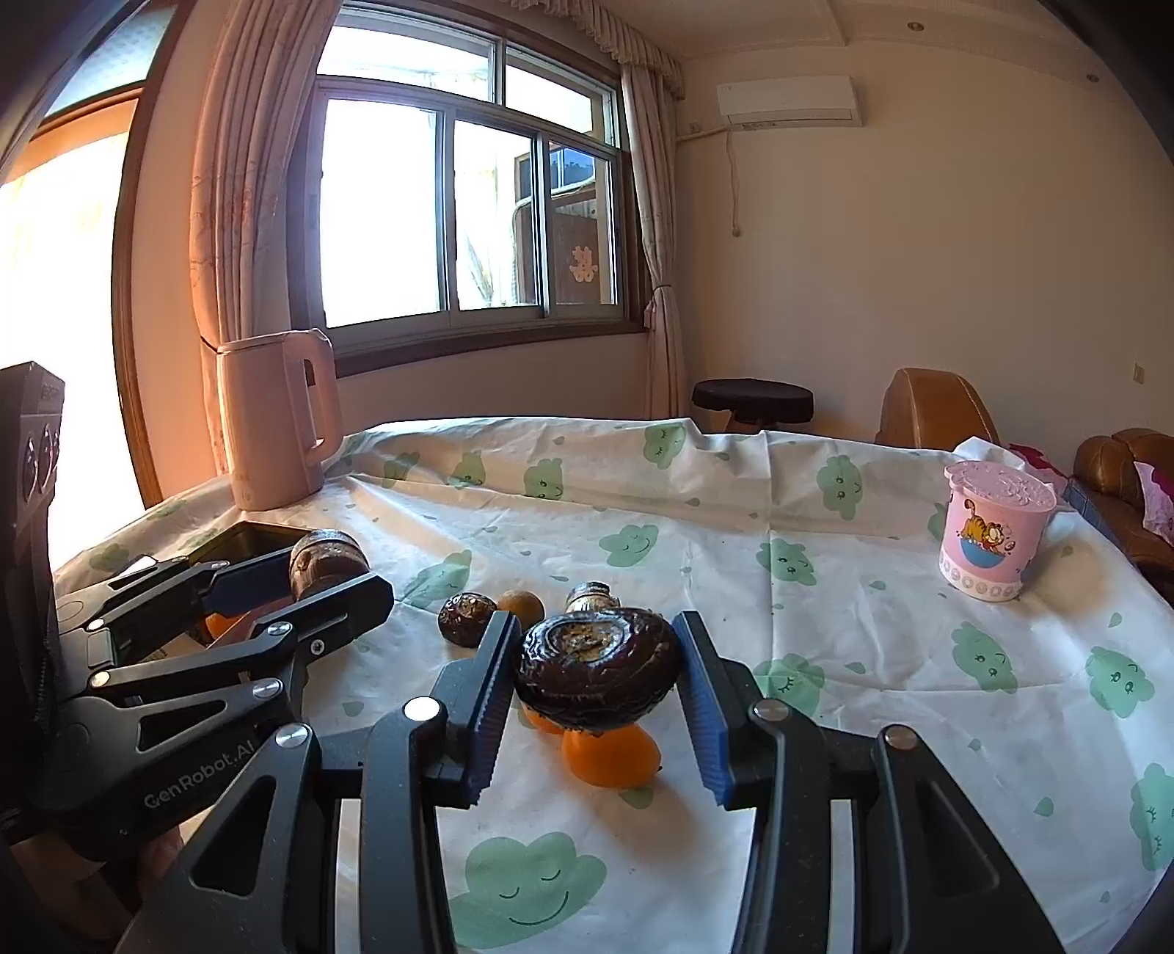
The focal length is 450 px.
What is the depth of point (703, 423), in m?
2.476
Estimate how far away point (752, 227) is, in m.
2.015
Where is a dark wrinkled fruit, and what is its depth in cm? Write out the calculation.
Position in the image: (593, 671)
Endpoints: (515, 678), (680, 663)
Apparent size = √((680 - 515)² + (678 - 663)²) = 166 px
Real size ≈ 3.8 cm
Distance = focal length × real size / apparent size = 450 × 3.8 / 166 = 10.3 cm
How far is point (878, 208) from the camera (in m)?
1.557
